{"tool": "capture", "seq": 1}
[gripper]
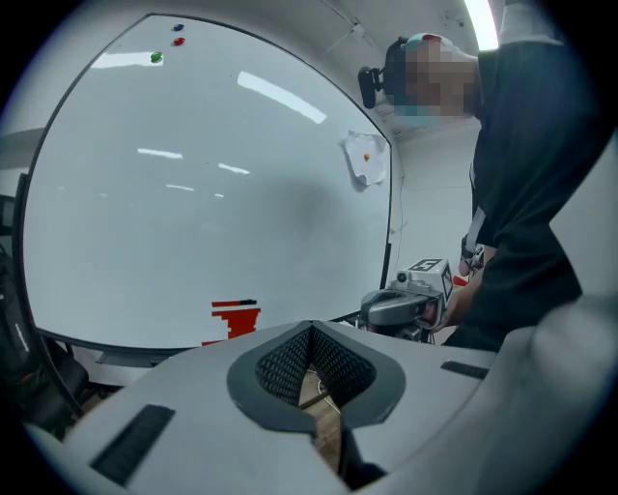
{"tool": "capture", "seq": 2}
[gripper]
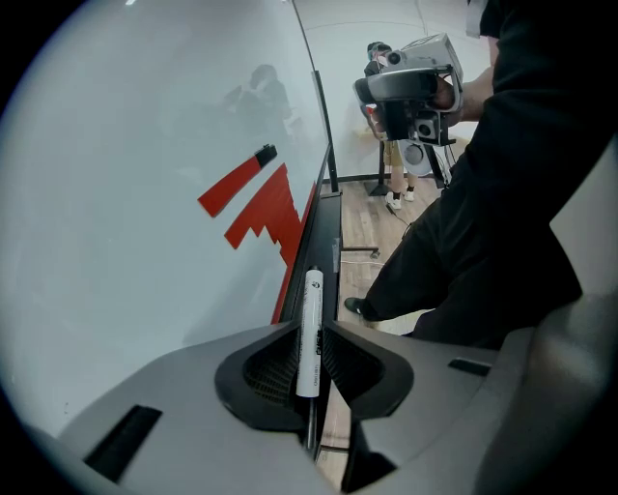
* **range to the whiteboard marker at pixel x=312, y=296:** 0.116 m.
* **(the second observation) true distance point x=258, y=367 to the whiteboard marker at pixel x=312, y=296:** 0.067 m.
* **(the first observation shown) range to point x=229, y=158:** 0.235 m.
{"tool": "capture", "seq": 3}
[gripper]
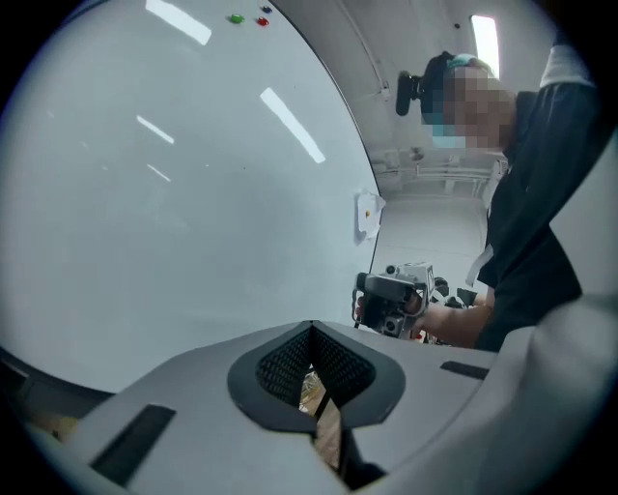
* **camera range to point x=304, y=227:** 0.289 m.
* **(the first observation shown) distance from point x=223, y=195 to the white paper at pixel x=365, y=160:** 0.495 m.
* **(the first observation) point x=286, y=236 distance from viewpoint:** 0.327 m.
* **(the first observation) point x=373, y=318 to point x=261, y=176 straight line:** 0.321 m.
